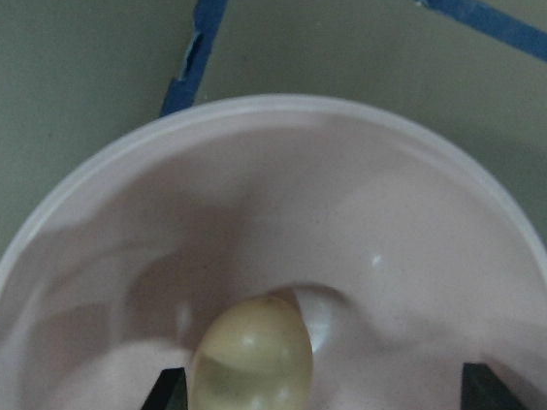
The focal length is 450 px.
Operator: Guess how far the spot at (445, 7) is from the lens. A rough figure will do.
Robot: 168 mm
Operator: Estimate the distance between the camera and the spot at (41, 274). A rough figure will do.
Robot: 118 mm
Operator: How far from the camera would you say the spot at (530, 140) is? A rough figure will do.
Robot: 177 mm
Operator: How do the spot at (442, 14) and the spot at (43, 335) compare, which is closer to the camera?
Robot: The spot at (43, 335)
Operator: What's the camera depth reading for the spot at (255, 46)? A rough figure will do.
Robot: 166 mm
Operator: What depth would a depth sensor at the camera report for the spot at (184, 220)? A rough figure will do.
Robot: 156 mm
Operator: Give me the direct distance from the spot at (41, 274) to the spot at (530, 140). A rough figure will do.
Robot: 178 mm
